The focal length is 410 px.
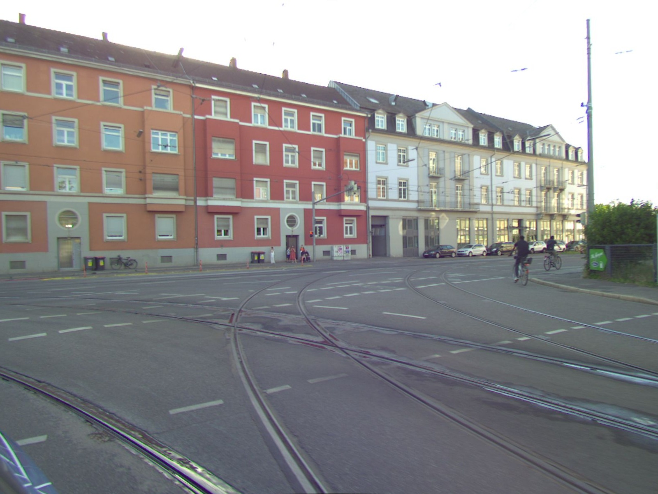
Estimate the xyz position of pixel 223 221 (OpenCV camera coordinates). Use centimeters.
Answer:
(-925, -220, 3619)

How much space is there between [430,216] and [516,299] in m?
39.9

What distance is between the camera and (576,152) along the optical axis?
64.6 m

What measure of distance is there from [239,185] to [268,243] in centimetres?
579

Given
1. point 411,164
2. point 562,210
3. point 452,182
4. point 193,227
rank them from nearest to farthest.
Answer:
point 193,227 < point 411,164 < point 452,182 < point 562,210

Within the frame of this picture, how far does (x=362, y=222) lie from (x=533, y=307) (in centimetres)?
3519

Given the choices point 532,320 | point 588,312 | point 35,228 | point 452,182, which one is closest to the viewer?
point 532,320

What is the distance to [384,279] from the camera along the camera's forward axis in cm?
1581

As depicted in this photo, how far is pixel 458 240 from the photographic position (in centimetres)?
5126

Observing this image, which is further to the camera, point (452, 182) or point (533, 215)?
point (533, 215)

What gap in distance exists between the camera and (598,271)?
1486 cm

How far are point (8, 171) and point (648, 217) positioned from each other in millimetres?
36463

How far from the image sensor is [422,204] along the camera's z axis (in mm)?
47897

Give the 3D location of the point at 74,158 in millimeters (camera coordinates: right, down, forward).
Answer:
(-18698, -6318, 30391)

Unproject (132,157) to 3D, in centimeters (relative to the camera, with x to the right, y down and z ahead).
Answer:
(-1541, -680, 3236)

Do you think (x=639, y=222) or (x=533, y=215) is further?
(x=533, y=215)

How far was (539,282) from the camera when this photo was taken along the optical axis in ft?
46.6

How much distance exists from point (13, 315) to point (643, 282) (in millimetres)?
16588

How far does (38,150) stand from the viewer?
29.3 metres

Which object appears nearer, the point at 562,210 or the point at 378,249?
the point at 378,249

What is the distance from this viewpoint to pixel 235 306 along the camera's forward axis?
989cm

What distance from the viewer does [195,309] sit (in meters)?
9.64

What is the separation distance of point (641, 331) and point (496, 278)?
9.82 meters
